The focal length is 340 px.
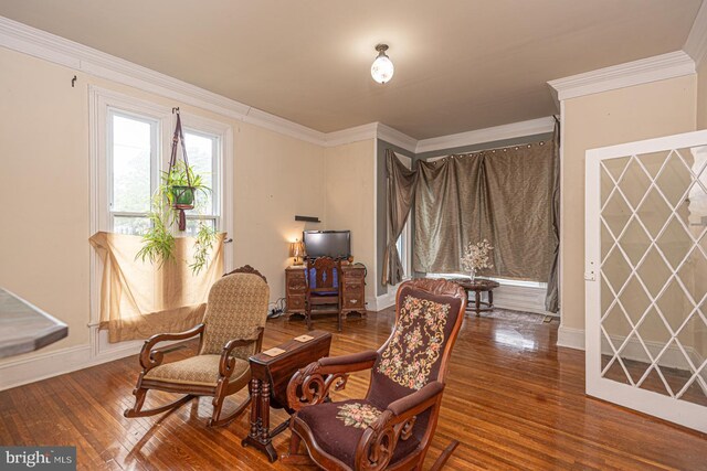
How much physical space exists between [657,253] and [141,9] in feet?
14.5

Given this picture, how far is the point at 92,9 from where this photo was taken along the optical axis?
2.66 metres

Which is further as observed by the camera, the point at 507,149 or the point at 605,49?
the point at 507,149

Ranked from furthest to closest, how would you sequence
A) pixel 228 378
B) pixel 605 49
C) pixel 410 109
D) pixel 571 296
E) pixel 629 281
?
1. pixel 410 109
2. pixel 571 296
3. pixel 605 49
4. pixel 629 281
5. pixel 228 378

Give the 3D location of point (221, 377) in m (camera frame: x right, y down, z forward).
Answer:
(-0.86, 0.93, 2.21)

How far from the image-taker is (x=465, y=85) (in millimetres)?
4066

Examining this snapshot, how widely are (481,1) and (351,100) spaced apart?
7.26 ft

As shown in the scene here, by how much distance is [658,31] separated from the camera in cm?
298

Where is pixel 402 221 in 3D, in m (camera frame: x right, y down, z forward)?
(0.89, -0.26, 6.18)

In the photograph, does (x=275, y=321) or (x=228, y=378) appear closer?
(x=228, y=378)

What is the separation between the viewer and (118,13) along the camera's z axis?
8.89 ft

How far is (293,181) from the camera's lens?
562cm

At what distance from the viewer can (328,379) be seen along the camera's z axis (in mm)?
1949

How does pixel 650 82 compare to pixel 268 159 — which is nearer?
pixel 650 82

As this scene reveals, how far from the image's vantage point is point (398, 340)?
6.89ft

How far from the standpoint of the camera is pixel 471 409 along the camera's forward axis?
8.45 feet

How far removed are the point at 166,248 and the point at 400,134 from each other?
164 inches

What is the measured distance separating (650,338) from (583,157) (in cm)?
208

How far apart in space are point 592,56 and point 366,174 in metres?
3.26

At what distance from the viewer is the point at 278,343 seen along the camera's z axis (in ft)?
13.2

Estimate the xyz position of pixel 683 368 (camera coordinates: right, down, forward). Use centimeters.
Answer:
(238, 96, 245)

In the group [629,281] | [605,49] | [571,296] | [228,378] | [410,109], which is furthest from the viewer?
[410,109]

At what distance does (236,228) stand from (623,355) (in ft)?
14.4
